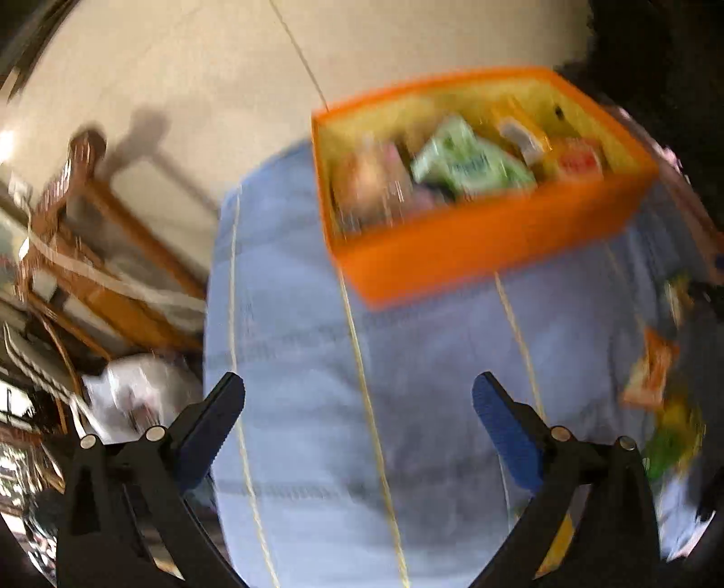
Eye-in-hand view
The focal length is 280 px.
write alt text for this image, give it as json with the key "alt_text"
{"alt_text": "a blurry view past two dark gripper fingers of an orange box full of packets on a blue cloth with yellow stripes, with a wooden chair to the left"}

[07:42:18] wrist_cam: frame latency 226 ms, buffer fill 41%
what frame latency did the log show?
226 ms

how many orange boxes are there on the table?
there's one orange box on the table.

Which is the closer of the two, the point at (133, 349) or the green packet at (471, 163)?
green packet at (471, 163)

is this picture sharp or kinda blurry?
it's kinda blurry, with smearing that looks like motion blur.

